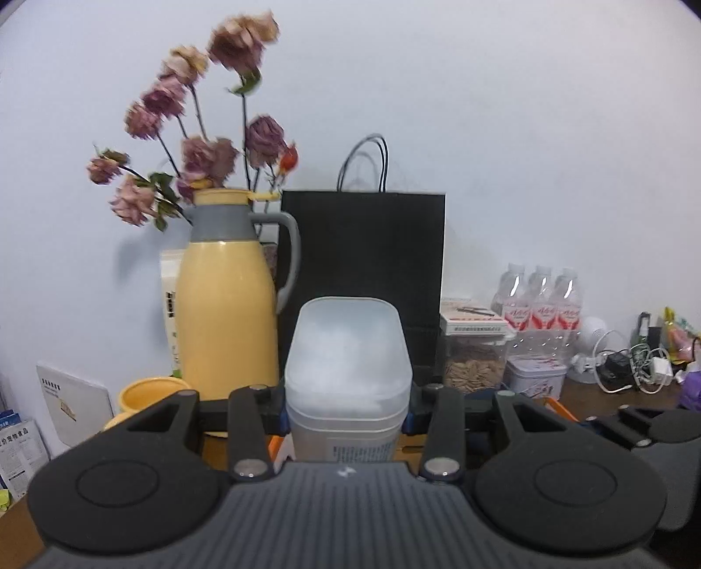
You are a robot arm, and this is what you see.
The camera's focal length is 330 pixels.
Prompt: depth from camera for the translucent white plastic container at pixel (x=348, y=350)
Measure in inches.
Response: ~4.3 inches

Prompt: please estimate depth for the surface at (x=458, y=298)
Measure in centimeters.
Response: ~58.8 centimeters

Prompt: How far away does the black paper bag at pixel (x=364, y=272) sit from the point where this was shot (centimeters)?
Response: ~48.4 centimeters

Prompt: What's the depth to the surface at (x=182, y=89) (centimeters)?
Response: ~32.7 centimeters

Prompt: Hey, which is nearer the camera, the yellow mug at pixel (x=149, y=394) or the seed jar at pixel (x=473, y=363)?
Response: The yellow mug

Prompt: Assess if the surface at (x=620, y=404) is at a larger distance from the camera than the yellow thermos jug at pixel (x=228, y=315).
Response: Yes

